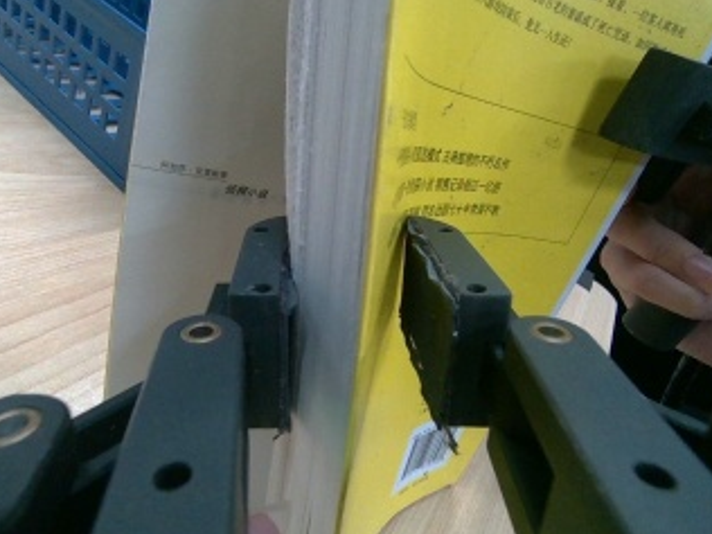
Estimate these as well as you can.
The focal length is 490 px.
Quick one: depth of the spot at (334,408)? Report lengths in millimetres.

97 mm.

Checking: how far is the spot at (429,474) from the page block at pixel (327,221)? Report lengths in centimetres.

14.0 cm.

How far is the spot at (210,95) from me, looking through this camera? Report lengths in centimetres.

11.4 cm.

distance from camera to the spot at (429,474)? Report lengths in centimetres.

19.2 cm.

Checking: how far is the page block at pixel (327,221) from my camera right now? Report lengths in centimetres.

8.9 cm.

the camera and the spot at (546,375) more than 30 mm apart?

Yep.

